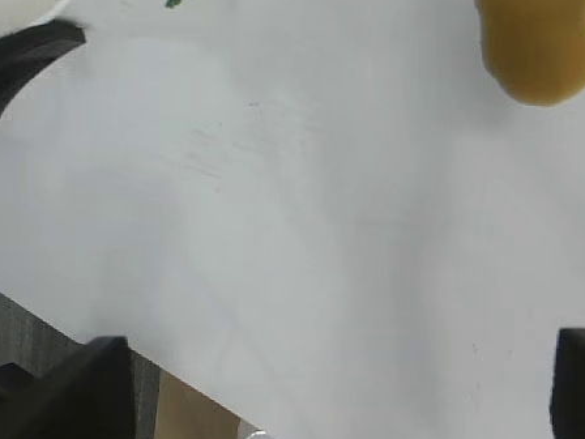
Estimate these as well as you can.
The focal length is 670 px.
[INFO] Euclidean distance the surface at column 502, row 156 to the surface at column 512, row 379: 11.5 cm
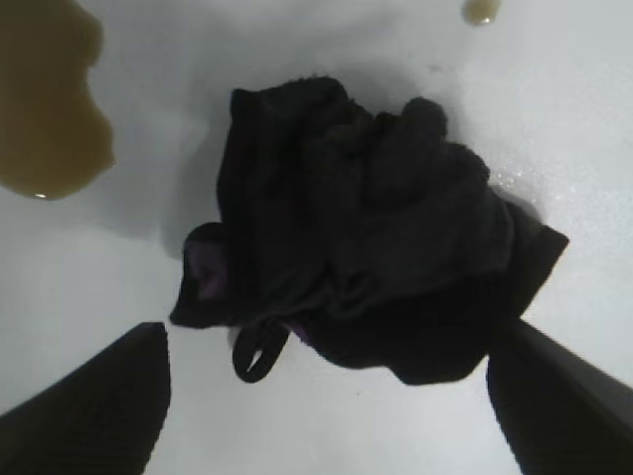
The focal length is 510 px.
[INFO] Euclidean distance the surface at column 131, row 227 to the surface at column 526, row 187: 13.9 cm
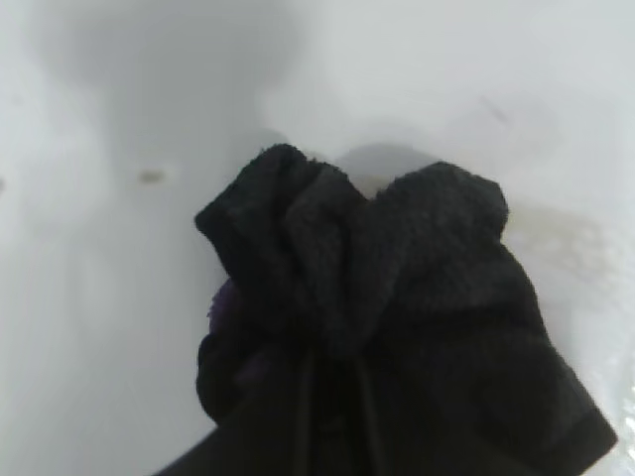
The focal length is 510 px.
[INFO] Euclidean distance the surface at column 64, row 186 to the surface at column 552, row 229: 15.6 cm
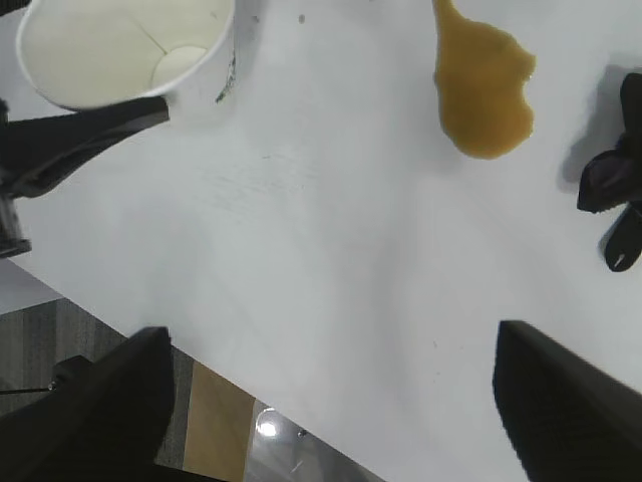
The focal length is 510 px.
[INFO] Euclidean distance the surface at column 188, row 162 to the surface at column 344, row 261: 17.1 cm
